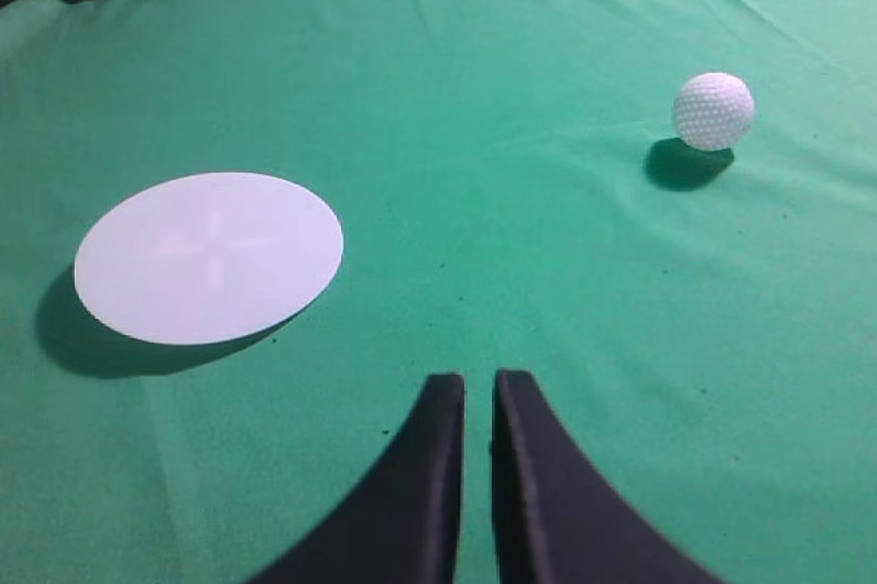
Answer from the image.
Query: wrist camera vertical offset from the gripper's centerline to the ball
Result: About 0.3 cm up.
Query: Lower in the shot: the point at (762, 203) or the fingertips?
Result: The fingertips are lower in the shot.
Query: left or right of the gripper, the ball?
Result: My answer: right.
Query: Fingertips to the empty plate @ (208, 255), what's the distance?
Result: I'd put it at 25.5 cm.
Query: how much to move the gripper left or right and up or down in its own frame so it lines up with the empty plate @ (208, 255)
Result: It's 12.6 cm left and 5.8 cm down.
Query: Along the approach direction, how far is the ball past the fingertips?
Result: The ball is 25.4 cm ahead.
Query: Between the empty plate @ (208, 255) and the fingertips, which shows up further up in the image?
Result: The empty plate @ (208, 255) is further up in the image.
